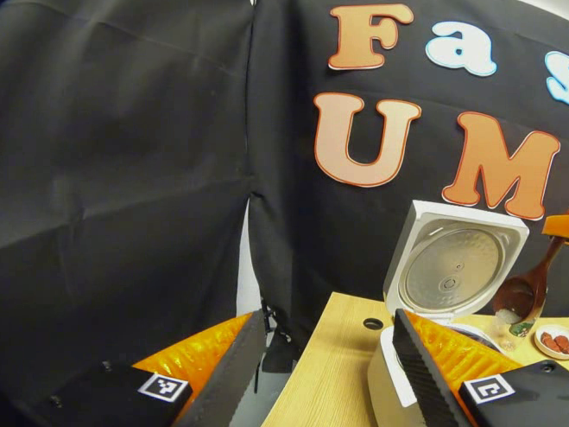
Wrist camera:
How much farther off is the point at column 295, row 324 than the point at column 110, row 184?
69.3 centimetres
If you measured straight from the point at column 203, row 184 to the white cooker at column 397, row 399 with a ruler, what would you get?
69.2 centimetres
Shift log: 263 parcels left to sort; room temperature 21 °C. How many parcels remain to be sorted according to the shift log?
263 parcels
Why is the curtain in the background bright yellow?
The curtain in the background is not yellow; it is black.
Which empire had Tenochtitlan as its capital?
The Aztec Empire
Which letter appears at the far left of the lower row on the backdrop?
The letter U
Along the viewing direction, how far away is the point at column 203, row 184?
72.5 centimetres
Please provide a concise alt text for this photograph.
A robotic gripper with orange fingers faces a wooden table and a black curtain decorated with large letters.
